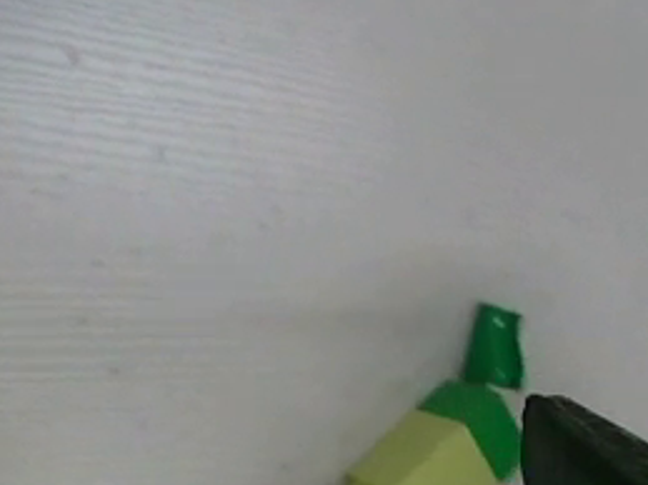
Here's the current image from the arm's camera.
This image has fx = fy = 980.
Work out how far the spot at (539, 168) is from the camera's viewpoint. Report lengths in centimeters. Answer in a sentence. In this image, the depth of the spot at (539, 168) is roughly 41.5 cm.
what is distance of the spot at (271, 121) to the camera
Report lengths in centimeters. Answer in a sentence. In camera coordinates, the spot at (271, 121) has a depth of 35.1 cm.
how far past the spot at (83, 288) is the spot at (451, 313), depth-wise
Report lengths in centimeters. Answer in a sentence. The range offset of the spot at (451, 313) beyond the spot at (83, 288) is 7.7 cm.
depth of the spot at (424, 338)
Report lengths in centimeters. Answer in a sentence. The z-distance from the camera to the spot at (424, 338) is 38.7 cm.
